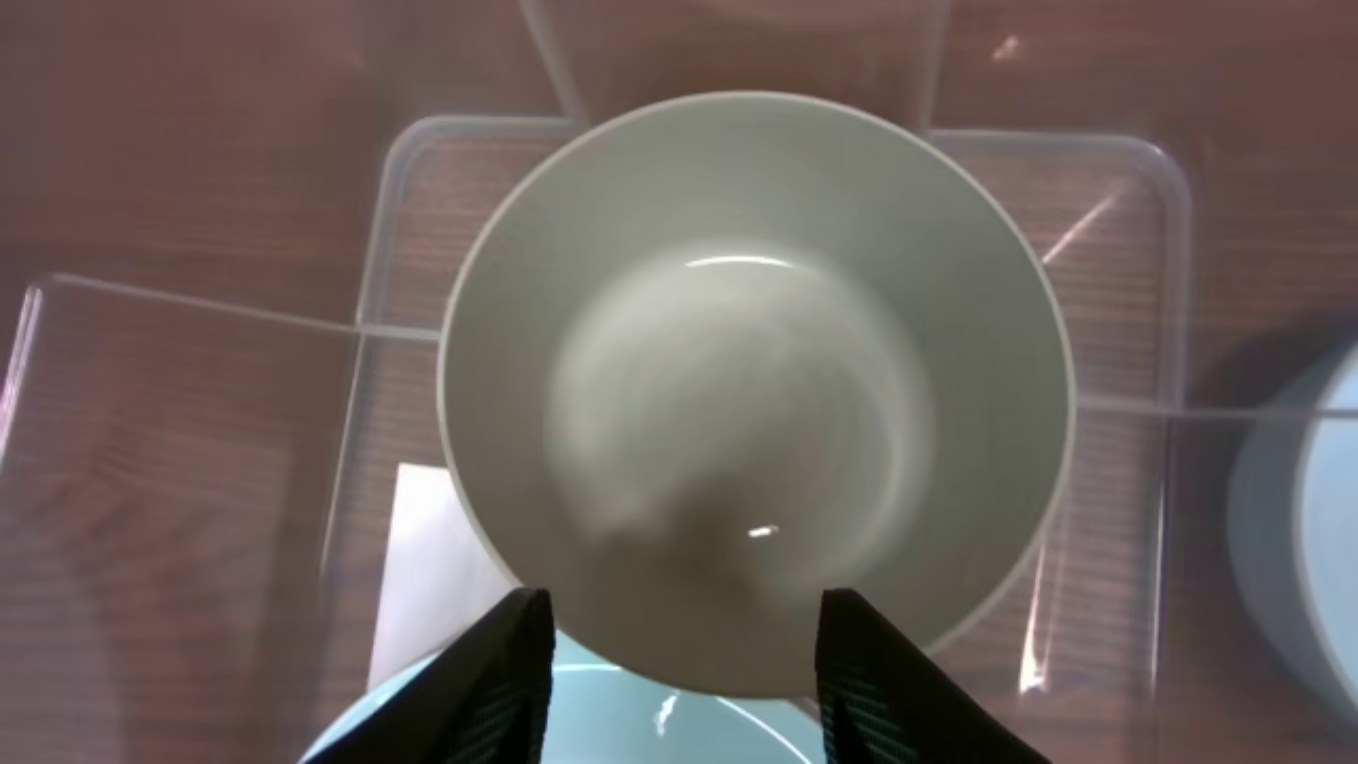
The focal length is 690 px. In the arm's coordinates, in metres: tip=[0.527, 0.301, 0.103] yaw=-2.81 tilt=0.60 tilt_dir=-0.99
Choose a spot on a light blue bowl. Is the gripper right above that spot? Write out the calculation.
Light blue bowl: at (620, 718)
Going straight down, the gripper lands at: (734, 557)
Error right in the picture ≈ -0.034 m
Error up in the picture ≈ -0.047 m
Picture right, in the arm's axes = (cos(yaw), sin(yaw)) = (cos(-2.81), sin(-2.81)) = (-0.946, -0.326)
Picture up, in the arm's axes = (-sin(yaw), cos(yaw)) = (0.326, -0.946)
Move = error right × picture right + error up × picture up = -0.034 × (-0.946, -0.326) + (-0.047) × (0.326, -0.946) = (0.017, 0.056) m
Goal = tip + move = (0.527, 0.301) + (0.017, 0.056) = (0.544, 0.357) m
Distance to move = √(0.017² + 0.056²) = 0.059 m
Lined up (within 0.02 m)? 0.059 ≥ 0.02, so no
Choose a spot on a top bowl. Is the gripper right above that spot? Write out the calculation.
Top bowl: at (756, 383)
Going straight down, the gripper lands at: (734, 557)
Error right in the picture ≈ 0.006 m
Error up in the picture ≈ 0.050 m
Picture right, in the arm's axes = (cos(yaw), sin(yaw)) = (cos(-2.81), sin(-2.81)) = (-0.946, -0.326)
Picture up, in the arm's axes = (-sin(yaw), cos(yaw)) = (0.326, -0.946)
Move = error right × picture right + error up × picture up = 0.006 × (-0.946, -0.326) + 0.050 × (0.326, -0.946) = (0.011, -0.049) m
Goal = tip + move = (0.527, 0.301) + (0.011, -0.049) = (0.538, 0.252) m
Distance to move = √(0.011² + (-0.049)²) = 0.050 m
Lined up (within 0.02 m)? 0.050 ≥ 0.02, so no
